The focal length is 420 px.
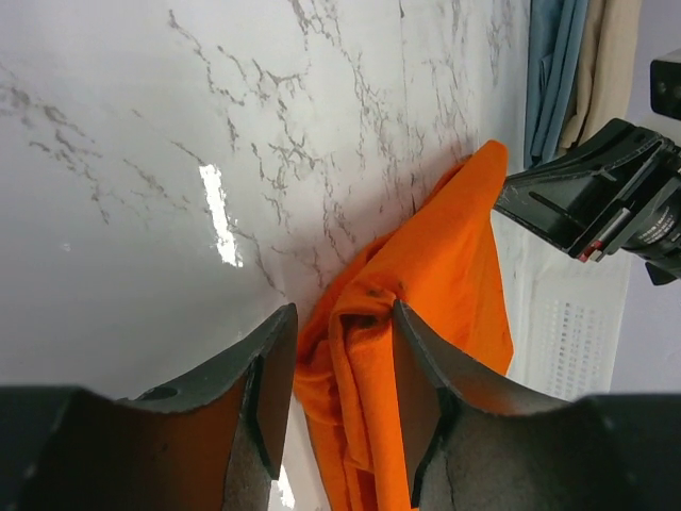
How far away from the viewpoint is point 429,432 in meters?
0.08

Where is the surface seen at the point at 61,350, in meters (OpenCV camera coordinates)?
(-0.069, 0.023, 0.100)

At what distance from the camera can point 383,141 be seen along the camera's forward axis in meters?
0.21

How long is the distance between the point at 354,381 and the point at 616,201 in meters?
0.25

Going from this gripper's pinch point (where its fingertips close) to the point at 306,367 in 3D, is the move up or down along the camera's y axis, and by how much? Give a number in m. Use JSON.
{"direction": "down", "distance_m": 0.025}

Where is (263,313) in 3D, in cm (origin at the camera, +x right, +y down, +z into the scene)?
(-3.1, 2.1, 15.5)

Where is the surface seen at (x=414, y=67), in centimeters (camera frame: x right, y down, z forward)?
(3.6, -10.1, 22.1)

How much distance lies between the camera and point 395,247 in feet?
0.59

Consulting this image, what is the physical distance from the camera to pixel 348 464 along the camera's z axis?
0.18 m

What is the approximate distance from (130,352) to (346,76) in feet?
0.44

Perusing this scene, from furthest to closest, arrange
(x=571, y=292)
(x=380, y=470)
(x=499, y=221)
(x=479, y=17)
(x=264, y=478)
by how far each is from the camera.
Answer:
(x=571, y=292) → (x=499, y=221) → (x=479, y=17) → (x=380, y=470) → (x=264, y=478)

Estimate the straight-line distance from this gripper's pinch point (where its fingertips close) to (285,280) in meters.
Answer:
0.03

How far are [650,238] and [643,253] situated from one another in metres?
0.03

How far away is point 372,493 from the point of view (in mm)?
191

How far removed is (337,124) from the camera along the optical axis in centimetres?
17.5

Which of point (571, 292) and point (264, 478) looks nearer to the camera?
point (264, 478)

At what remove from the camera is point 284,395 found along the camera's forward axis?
0.11 meters

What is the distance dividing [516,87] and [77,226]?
0.39 meters

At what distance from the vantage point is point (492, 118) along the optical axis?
1.097ft

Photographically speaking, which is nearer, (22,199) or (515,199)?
(22,199)

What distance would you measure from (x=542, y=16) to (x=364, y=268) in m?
0.36

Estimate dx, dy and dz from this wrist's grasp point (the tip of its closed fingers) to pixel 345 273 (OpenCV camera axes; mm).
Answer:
(1, -11, 42)

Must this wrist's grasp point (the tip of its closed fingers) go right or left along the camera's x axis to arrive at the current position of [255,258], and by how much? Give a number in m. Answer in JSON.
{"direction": "left", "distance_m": 0.030}

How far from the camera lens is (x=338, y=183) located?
0.595 ft

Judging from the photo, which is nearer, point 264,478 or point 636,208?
point 264,478

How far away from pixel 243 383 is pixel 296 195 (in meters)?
0.09

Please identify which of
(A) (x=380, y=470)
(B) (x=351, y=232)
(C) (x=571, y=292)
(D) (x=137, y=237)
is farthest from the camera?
(C) (x=571, y=292)
